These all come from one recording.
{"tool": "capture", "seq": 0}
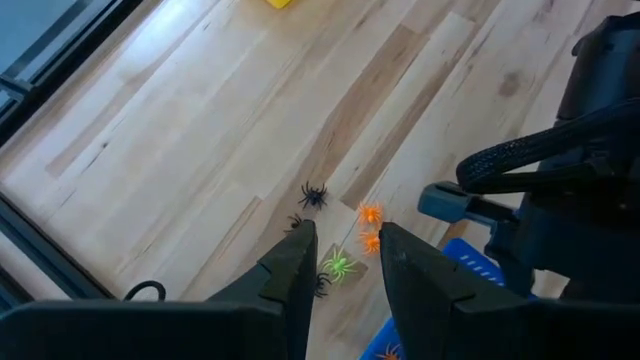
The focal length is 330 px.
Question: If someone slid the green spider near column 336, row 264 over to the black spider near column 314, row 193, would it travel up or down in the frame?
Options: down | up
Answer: up

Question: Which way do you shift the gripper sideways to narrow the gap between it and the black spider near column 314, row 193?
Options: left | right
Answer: left

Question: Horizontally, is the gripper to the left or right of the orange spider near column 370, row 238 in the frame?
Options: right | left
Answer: left

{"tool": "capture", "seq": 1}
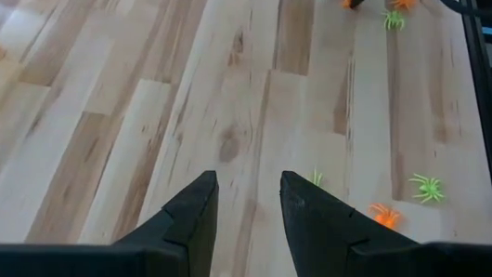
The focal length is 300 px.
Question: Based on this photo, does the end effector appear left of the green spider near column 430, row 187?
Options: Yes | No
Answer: Yes

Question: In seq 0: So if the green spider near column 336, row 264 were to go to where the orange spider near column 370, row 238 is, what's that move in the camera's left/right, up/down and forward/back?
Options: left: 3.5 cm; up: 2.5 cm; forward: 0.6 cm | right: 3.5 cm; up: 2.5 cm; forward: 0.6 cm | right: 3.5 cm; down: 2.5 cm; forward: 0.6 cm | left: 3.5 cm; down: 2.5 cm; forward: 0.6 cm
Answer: right: 3.5 cm; up: 2.5 cm; forward: 0.6 cm

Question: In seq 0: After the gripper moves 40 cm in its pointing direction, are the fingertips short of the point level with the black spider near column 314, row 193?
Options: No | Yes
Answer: No

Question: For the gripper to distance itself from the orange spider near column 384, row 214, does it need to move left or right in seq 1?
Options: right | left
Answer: left

